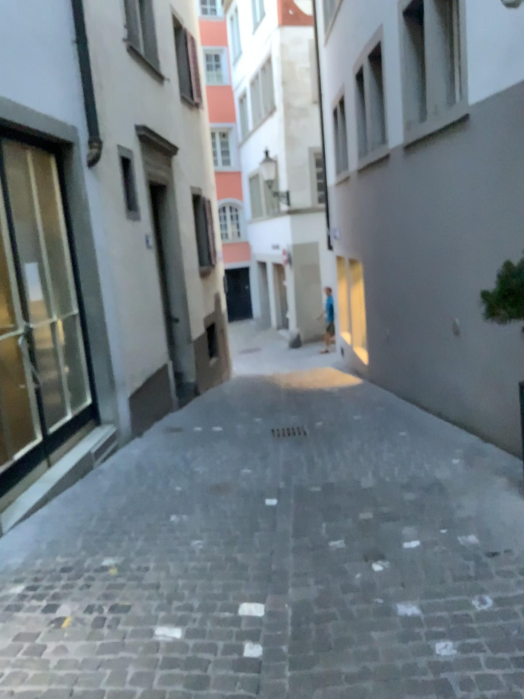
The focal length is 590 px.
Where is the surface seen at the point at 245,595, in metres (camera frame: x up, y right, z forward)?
(-1.16, -0.07, 2.70)

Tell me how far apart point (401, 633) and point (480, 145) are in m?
3.68

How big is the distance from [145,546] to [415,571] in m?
1.48

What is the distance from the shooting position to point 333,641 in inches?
90.3

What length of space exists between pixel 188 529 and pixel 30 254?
2.47 m

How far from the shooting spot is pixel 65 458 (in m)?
4.85

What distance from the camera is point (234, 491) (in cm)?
423

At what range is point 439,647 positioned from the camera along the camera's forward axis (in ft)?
7.13

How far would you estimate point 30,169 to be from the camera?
461 centimetres

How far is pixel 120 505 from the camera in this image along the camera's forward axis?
402cm

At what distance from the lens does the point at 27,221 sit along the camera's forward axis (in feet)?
14.8

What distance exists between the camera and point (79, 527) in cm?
366

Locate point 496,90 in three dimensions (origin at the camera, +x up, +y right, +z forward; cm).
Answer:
(184, 173, 432)

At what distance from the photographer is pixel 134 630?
244 cm

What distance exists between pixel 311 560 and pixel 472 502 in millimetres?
1194

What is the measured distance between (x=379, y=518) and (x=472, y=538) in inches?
23.0

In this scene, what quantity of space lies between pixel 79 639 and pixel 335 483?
2.30 m

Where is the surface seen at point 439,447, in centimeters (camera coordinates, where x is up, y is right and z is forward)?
(-88, 148, 490)
